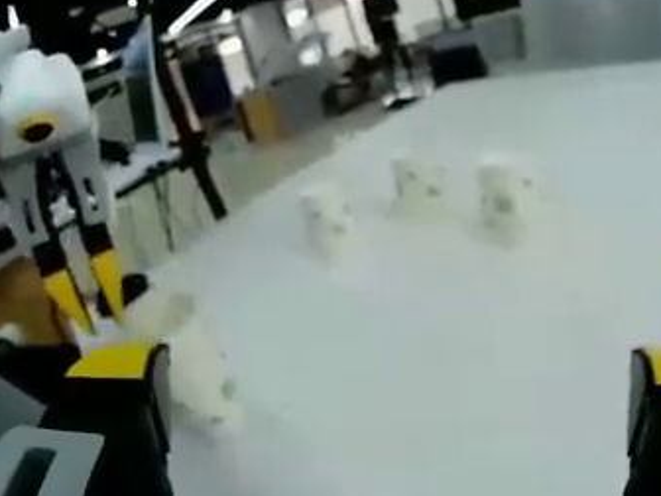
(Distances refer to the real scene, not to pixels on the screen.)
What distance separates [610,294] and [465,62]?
14.376 feet

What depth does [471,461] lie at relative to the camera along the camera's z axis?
0.683 feet

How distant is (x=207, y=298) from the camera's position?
503mm

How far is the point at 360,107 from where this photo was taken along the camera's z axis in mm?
5608

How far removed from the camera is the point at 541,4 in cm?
90.3

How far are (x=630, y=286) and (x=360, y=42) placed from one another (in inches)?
233.04

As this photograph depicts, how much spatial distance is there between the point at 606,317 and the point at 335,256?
29.3 cm

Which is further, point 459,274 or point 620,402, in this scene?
point 459,274

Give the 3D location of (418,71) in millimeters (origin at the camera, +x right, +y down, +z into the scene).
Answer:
(1161, -2374, 5203)

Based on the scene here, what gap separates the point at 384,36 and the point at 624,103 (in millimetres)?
4642

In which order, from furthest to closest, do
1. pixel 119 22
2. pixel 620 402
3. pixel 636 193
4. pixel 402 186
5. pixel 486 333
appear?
pixel 119 22 → pixel 402 186 → pixel 636 193 → pixel 486 333 → pixel 620 402

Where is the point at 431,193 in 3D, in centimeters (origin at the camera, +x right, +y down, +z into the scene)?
(11.3, -5.9, 45.4)

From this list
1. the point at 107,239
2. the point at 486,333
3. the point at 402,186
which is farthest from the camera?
the point at 402,186

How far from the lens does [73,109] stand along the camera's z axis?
0.215 m

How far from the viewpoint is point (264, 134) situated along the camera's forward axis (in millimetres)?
5466

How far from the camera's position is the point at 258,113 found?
5336 mm

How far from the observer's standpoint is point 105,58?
5089mm

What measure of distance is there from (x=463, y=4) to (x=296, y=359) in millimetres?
5275

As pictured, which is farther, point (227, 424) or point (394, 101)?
point (394, 101)

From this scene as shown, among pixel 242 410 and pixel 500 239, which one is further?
pixel 500 239

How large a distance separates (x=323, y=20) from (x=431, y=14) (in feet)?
5.215

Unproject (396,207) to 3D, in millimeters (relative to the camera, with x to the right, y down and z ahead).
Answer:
(87, -53, 546)

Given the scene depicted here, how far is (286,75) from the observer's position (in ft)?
17.270
